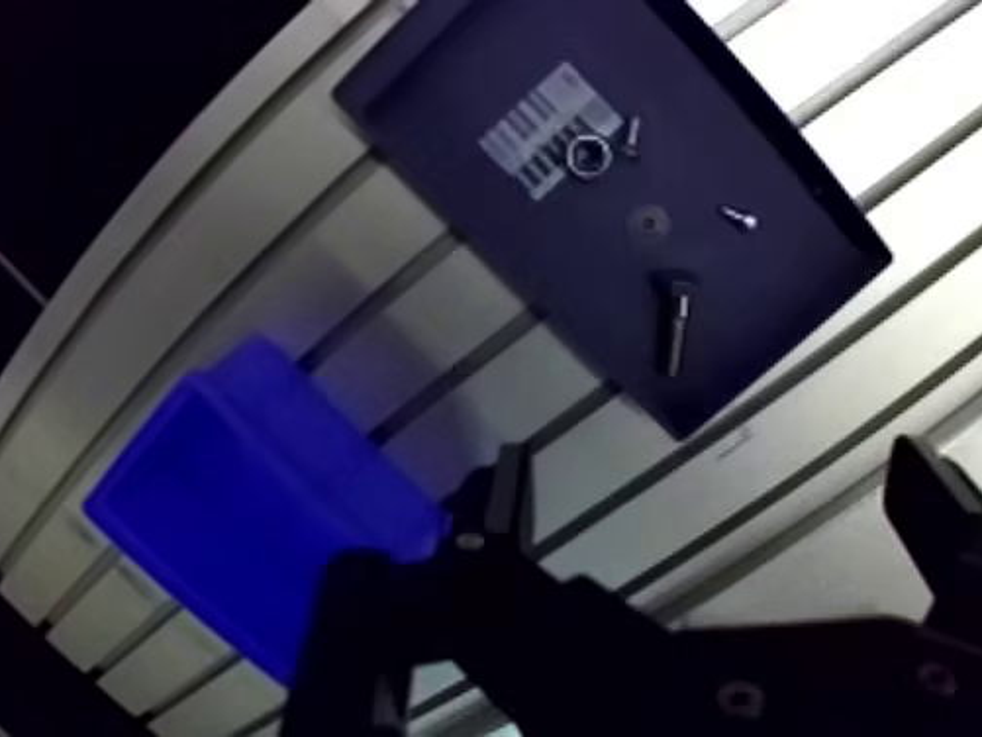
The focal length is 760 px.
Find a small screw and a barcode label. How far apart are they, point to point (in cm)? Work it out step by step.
Small screw: pixel (743, 220), depth ≈ 31.1 cm
Barcode label: pixel (561, 110), depth ≈ 29.8 cm
Gap across the image ≈ 8.9 cm
Depth gap = 31.1 - 29.8 = 1.3 cm
Distance = √(gap across the image² + depth gap²) = √(8.9² + 1.3²) = 9.0 cm
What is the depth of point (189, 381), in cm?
26.7
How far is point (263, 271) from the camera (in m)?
0.332
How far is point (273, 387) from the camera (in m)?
0.315
